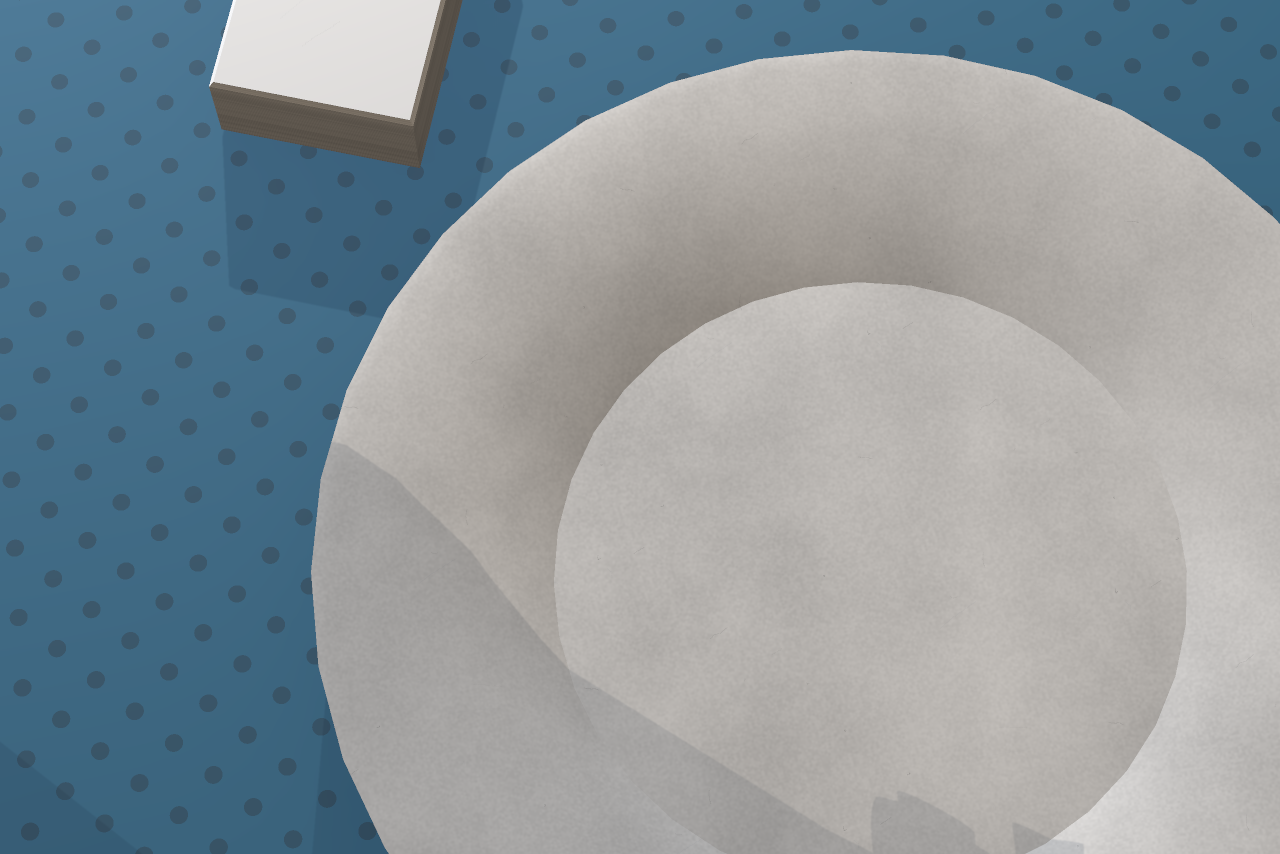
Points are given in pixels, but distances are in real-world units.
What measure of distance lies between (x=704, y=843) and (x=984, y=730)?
0.057m

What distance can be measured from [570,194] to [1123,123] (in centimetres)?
11.0

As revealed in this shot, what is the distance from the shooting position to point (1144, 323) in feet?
2.122

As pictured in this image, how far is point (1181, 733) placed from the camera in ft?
2.045

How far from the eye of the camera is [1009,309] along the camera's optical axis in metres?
0.653

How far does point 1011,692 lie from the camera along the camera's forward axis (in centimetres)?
62.8

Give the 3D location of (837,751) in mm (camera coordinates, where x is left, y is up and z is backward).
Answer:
(-37, -61, -624)

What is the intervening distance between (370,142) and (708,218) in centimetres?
6.9

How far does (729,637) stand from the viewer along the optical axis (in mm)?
632

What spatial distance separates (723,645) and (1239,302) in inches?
4.76

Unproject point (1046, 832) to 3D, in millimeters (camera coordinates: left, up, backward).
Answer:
(-76, -76, -619)

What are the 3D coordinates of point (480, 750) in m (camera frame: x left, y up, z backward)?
(0.030, -0.060, -0.617)

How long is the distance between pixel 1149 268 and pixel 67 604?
219mm

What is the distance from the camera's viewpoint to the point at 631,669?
24.78 inches

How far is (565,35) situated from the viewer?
2.222 ft

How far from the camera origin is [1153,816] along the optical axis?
61.6 centimetres

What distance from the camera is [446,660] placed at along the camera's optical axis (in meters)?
0.623

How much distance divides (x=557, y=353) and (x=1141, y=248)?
11.6 cm
